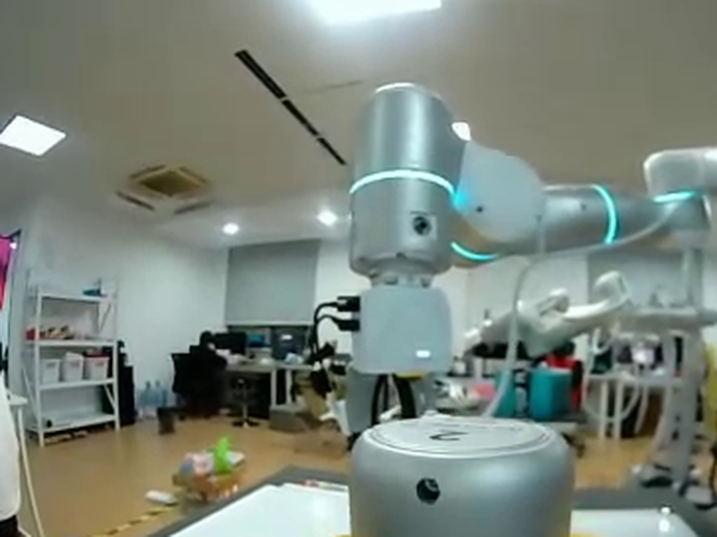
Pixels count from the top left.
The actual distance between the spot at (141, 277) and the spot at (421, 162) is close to 5430 mm.
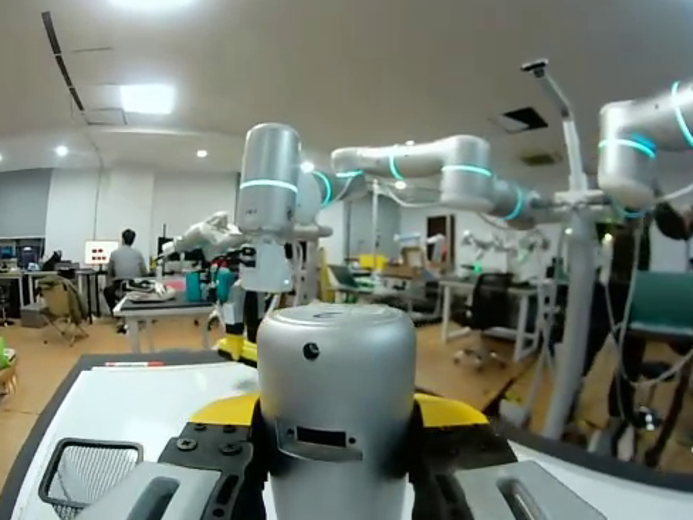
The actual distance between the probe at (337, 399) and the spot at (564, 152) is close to 4685 mm.
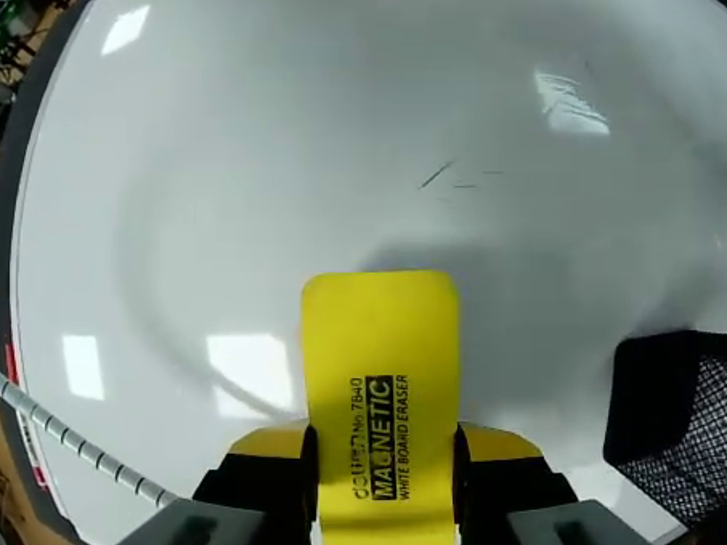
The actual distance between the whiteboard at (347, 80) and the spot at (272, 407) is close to 166 mm.
